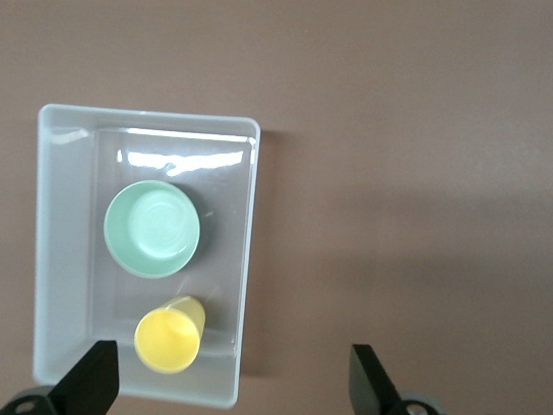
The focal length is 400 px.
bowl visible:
Y.
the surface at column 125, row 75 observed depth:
51.2 cm.
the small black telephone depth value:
Not in the image.
